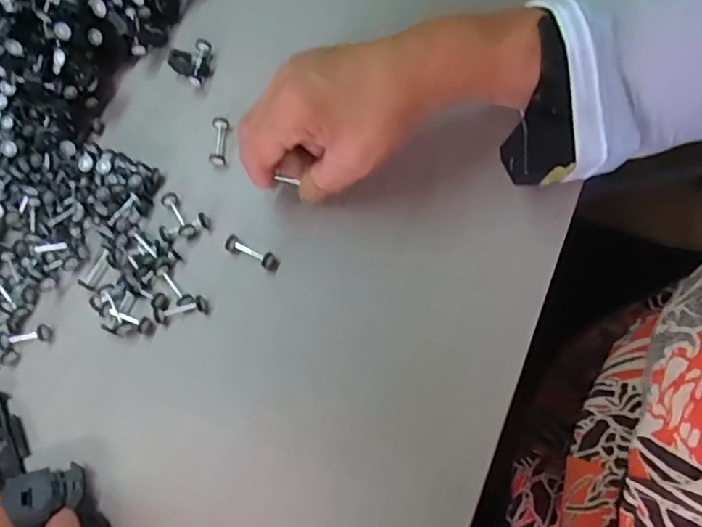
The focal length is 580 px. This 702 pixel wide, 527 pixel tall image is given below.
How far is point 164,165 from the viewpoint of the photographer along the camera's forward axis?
390 mm

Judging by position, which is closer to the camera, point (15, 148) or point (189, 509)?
point (189, 509)

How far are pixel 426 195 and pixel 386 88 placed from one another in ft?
0.277

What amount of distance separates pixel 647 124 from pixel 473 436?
0.216m

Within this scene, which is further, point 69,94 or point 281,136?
point 69,94

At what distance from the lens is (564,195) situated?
1.147 feet

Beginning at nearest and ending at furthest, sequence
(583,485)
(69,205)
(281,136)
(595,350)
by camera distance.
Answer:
(281,136) → (583,485) → (69,205) → (595,350)

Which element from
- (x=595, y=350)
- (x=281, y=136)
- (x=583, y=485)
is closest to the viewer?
(x=281, y=136)

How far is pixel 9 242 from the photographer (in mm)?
381

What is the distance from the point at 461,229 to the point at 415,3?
0.478 metres

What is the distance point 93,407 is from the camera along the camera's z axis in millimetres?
346

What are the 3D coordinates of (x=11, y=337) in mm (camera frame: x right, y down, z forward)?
(-212, 47, 358)

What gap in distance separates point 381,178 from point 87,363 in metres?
0.215

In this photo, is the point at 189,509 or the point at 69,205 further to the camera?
the point at 69,205

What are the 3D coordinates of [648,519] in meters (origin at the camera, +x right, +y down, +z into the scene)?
(0.131, 0.113, 0.254)

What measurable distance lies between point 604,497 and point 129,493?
0.899 ft

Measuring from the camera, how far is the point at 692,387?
251mm

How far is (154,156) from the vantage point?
39.2 cm

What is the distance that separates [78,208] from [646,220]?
3.639ft

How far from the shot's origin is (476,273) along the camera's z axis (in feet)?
1.217

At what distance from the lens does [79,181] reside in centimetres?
38.2

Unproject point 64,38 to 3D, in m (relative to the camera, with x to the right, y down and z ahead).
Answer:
(-0.186, -0.146, 0.378)

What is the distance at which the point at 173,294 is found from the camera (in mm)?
359
